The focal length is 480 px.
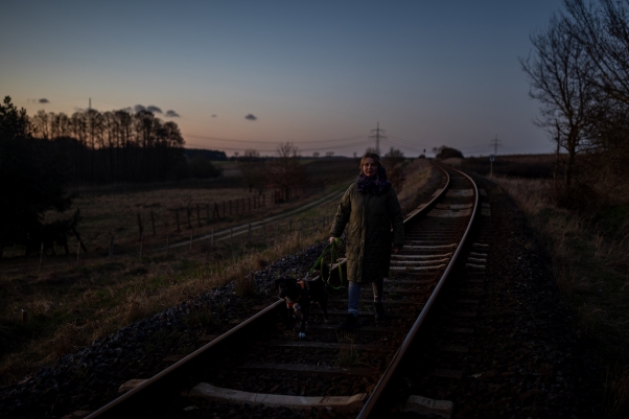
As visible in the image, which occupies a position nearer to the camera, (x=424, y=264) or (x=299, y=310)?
(x=299, y=310)

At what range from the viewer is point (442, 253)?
9.11 m

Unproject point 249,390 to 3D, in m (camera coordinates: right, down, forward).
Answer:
(-0.56, 1.55, 4.13)

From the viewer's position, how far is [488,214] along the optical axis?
14479 millimetres

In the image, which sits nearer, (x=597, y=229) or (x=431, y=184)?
(x=597, y=229)

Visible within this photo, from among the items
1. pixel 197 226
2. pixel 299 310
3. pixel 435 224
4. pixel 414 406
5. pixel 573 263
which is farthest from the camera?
pixel 197 226

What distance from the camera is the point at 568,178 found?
18.8m

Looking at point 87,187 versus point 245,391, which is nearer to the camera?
point 245,391

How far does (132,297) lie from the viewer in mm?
9021

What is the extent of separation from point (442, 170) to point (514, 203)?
23136mm

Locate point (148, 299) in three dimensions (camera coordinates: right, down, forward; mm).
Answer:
(-2792, 1517, 8154)

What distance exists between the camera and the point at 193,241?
26435 mm

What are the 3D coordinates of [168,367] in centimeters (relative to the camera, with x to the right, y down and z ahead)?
(-132, 143, 436)

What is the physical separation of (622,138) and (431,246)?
9.59m

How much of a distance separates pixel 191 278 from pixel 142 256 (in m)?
11.2

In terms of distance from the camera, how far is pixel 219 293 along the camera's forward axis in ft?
24.2

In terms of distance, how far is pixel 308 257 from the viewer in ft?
31.0

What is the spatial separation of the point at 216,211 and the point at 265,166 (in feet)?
63.1

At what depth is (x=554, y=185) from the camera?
64.6ft

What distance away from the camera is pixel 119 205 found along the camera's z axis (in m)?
49.0

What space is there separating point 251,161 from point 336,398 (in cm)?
7000

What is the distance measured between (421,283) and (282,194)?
1794 inches

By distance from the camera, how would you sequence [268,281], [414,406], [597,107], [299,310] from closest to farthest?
[414,406] < [299,310] < [268,281] < [597,107]
